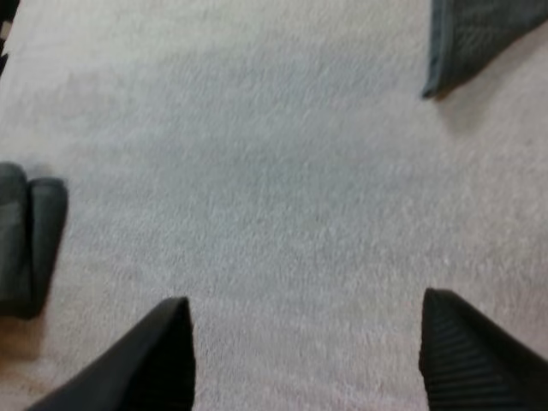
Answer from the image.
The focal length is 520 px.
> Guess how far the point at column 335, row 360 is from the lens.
That's 14.9 inches.
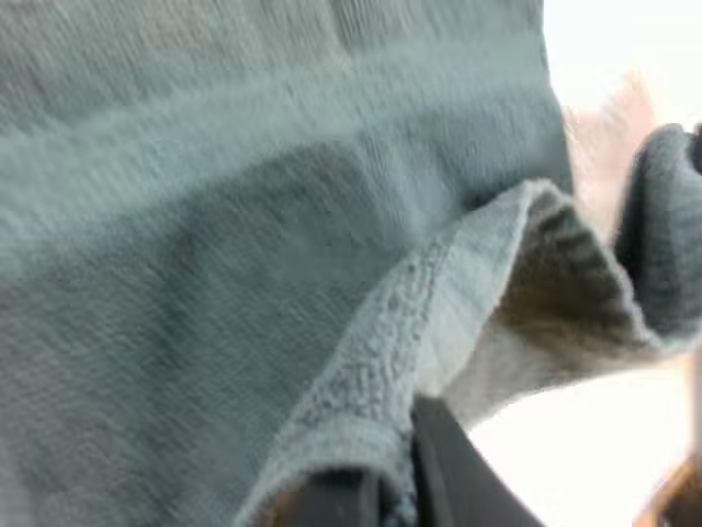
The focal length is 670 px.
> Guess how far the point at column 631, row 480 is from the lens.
That's 17.6 inches.
